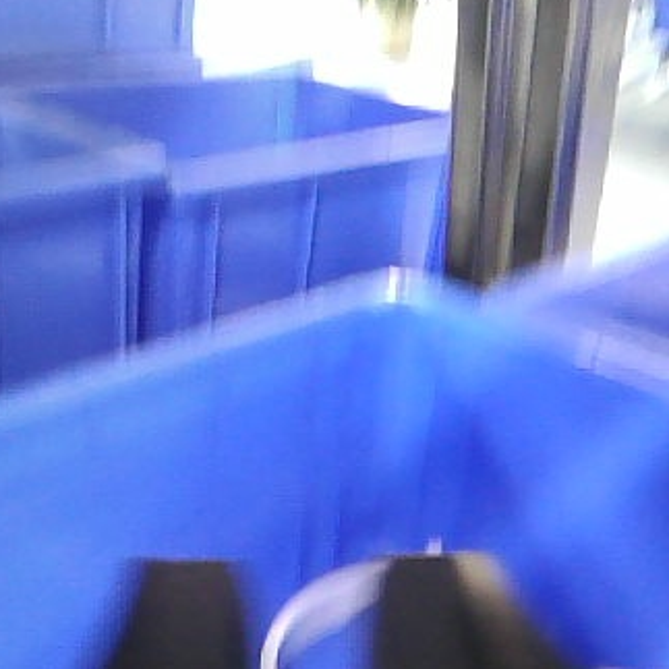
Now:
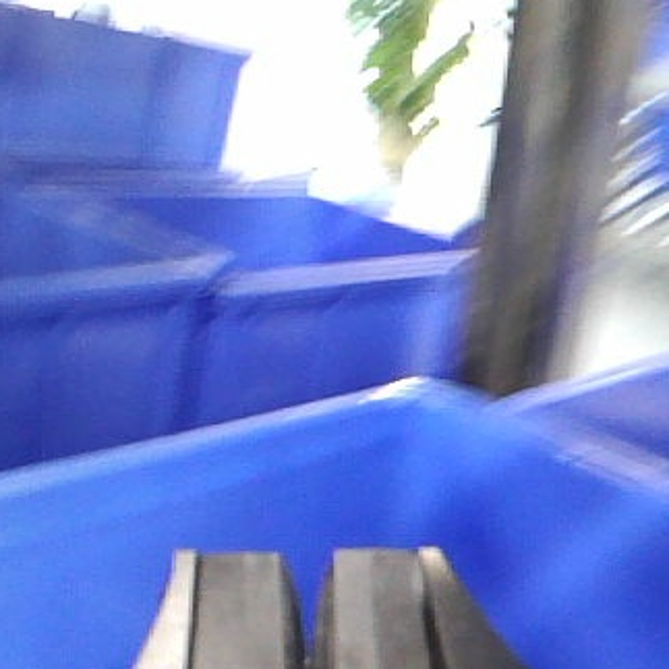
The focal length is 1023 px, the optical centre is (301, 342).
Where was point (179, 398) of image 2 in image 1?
[135, 313]
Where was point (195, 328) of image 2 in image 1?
[144, 232]
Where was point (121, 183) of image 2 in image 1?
[66, 73]
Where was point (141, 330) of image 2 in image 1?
[80, 238]
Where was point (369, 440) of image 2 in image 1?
[345, 351]
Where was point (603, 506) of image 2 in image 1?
[627, 411]
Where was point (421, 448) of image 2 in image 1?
[408, 356]
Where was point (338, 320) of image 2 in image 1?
[315, 211]
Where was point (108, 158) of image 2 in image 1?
[54, 47]
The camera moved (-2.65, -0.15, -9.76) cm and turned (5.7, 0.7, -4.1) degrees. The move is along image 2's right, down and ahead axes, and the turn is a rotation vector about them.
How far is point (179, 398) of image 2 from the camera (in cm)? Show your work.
Same point in image 1: (135, 313)
Lens distortion: small
Without the rotation = (135, 313) rotated by (-5.7, -0.7, 4.1) degrees = (121, 403)
Parallax in x = 121 - 179 = -58 px
Pixels from centre = 121 - 301 = -180 px
Depth = (focal length * move right - pixels from centre * move ahead) / parallax = (1023 * (-2.65) - (-180) * (-9.76)) / (-58) = (-2710.95 - 1756.8) / (-58) = -4467.75 / (-58) = 77.0 cm
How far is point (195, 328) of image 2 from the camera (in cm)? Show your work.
Same point in image 1: (144, 232)
Lens distortion: small
Without the rotation = (144, 232) rotated by (-5.7, -0.7, 4.1) degrees = (137, 323)
Parallax in x = 137 - 195 = -58 px
Pixels from centre = 137 - 301 = -164 px
Depth = (focal length * move right - pixels from centre * move ahead) / parallax = (1023 * (-2.65) - (-164) * (-9.76)) / (-58) = (-2710.95 - 1600.64) / (-58) = -4311.59 / (-58) = 74.3 cm
